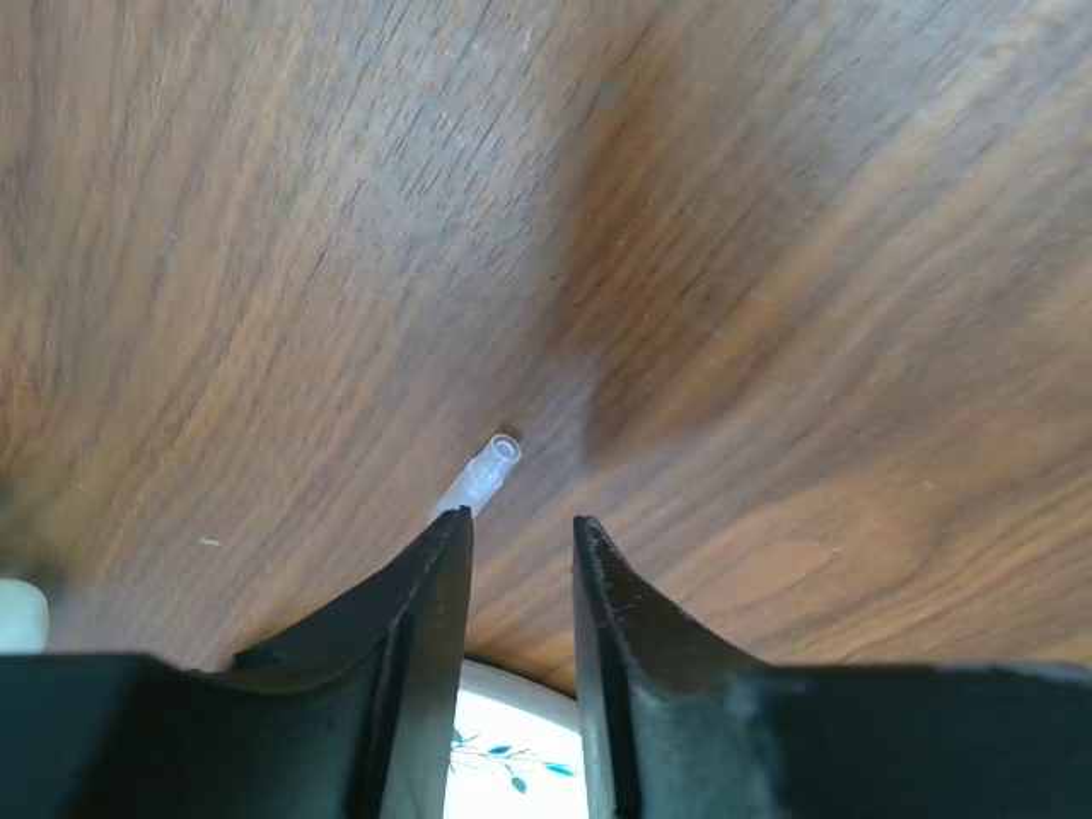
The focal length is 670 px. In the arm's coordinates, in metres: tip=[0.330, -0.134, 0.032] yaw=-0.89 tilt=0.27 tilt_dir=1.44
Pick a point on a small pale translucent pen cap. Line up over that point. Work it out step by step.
Small pale translucent pen cap: pixel (487, 470)
Where the gripper would land: (536, 471)
Gap right in the picture: about -0.011 m
Gap up in the picture: about 0.000 m
Picture right, in the arm's axes = (cos(yaw), sin(yaw)) = (cos(-0.89), sin(-0.89)) = (0.629, -0.777)
Picture up, in the arm's axes = (-sin(yaw), cos(yaw)) = (0.777, 0.629)
Move = gap right * picture right + gap up * picture up = -0.011 * (0.629, -0.777) + 0.000 * (0.777, 0.629) = (-0.007, 0.009) m
New position = tip + move = (0.330, -0.134) + (-0.007, 0.009) = (0.323, -0.125) m
Length of the move = sqrt((-0.007)^2 + 0.009^2) = 0.011 m
Lined up before the move (within 0.02 m)? 0.011 < 0.02, so yes
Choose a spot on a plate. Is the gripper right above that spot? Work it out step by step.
Plate: pixel (517, 755)
Where the gripper would land: (536, 471)
Gap right in the picture: about -0.006 m
Gap up in the picture: about -0.133 m
Picture right, in the arm's axes = (cos(yaw), sin(yaw)) = (cos(-0.89), sin(-0.89)) = (0.629, -0.777)
Picture up, in the arm's axes = (-sin(yaw), cos(yaw)) = (0.777, 0.629)
Move = gap right * picture right + gap up * picture up = -0.006 * (0.629, -0.777) + (-0.133) * (0.777, 0.629) = (-0.107, -0.079) m
New position = tip + move = (0.330, -0.134) + (-0.107, -0.079) = (0.223, -0.213) m
Length of the move = sqrt((-0.107)^2 + (-0.079)^2) = 0.133 m
Lined up (within 0.02 m)? 0.133 >= 0.02, so no
